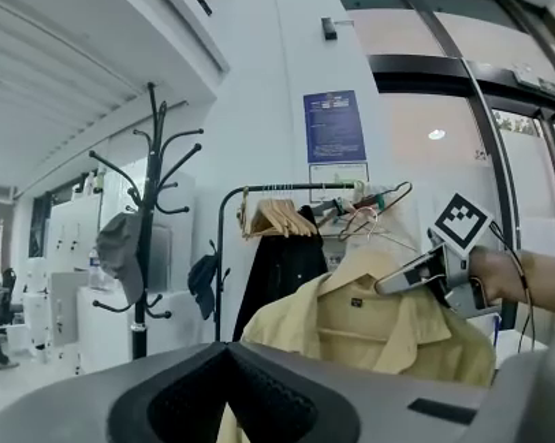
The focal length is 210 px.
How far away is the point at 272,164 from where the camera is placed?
3.893ft

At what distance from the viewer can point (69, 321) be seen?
649 mm

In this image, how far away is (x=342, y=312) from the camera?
1.184 feet

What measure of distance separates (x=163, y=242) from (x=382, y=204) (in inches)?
38.42

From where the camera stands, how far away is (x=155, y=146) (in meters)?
0.577

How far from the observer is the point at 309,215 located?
83.5cm

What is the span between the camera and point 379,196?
0.798 m

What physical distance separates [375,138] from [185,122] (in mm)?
1292

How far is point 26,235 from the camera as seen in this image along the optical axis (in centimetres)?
228.7

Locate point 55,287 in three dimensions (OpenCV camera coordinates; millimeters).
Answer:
(-1107, 325, 624)

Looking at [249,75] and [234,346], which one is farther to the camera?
[249,75]

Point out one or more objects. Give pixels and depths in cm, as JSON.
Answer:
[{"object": "rack", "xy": [149, 209], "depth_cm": 54.5}, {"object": "shirt", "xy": [368, 331], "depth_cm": 33.7}]

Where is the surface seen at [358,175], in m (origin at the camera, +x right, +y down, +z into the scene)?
(0.417, -0.233, 1.069)

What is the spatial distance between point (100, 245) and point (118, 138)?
1.856 m

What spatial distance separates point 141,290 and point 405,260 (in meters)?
0.970

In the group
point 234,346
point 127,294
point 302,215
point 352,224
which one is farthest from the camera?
point 352,224

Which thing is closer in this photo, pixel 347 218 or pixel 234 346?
pixel 234 346

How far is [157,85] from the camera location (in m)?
1.439
